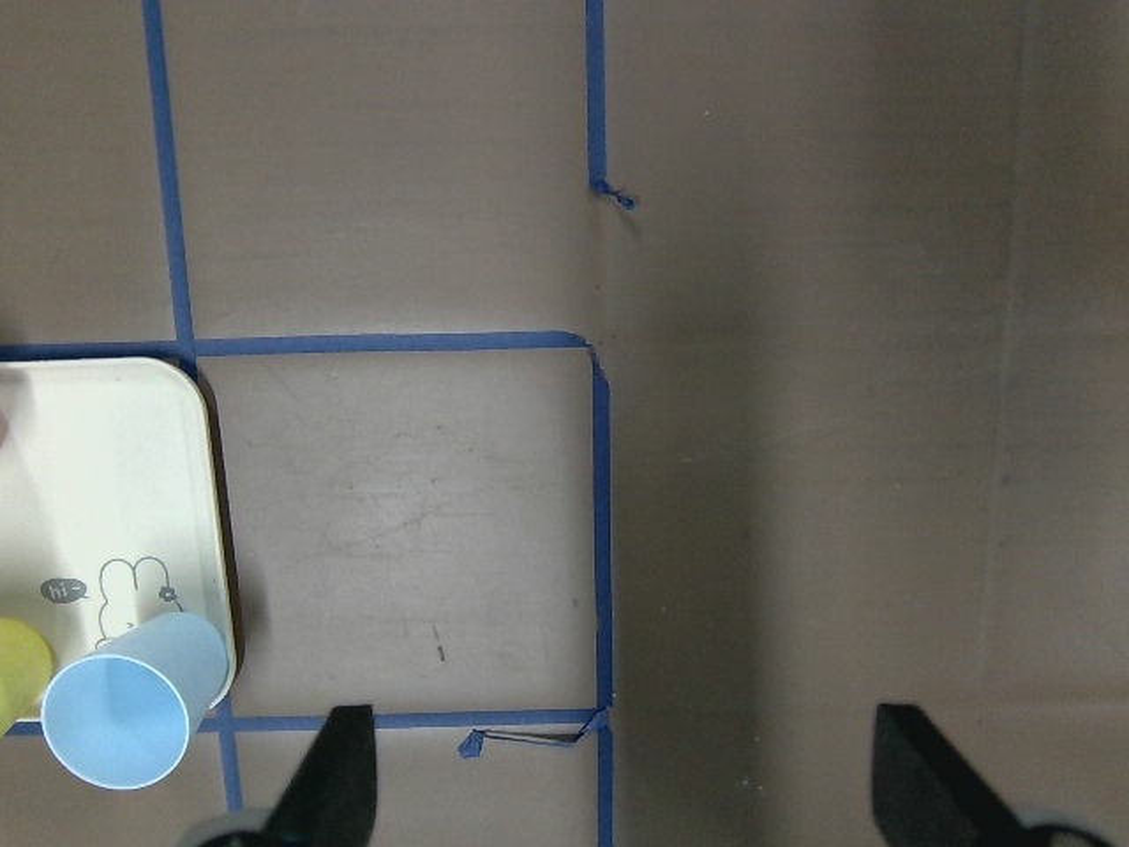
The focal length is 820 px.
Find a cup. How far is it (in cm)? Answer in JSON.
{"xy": [124, 710], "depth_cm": 47.5}
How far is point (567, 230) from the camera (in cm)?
46.6
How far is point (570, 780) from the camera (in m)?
0.526
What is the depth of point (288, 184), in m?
0.459
